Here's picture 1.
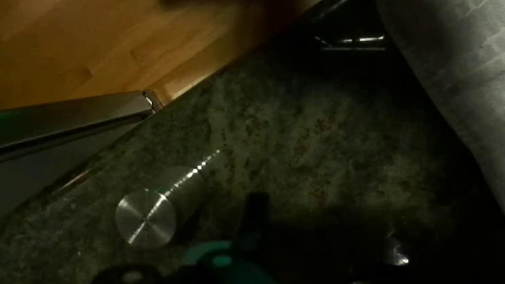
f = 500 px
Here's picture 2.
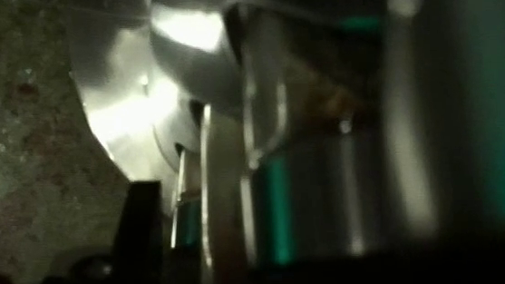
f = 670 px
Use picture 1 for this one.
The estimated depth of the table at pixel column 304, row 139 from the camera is 16.6 inches.
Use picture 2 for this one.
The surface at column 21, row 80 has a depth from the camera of 10.3 inches.
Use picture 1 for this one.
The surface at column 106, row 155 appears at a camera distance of 17.9 inches.
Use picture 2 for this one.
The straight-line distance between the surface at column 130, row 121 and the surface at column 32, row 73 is 1.9 inches.
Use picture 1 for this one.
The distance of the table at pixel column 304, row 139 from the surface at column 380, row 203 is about 3.4 inches.
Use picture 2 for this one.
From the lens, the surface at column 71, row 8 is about 10.1 inches away.
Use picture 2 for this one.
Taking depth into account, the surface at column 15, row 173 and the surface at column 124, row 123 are 2.0 inches apart.
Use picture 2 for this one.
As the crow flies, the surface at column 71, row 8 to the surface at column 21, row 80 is 1.4 inches.
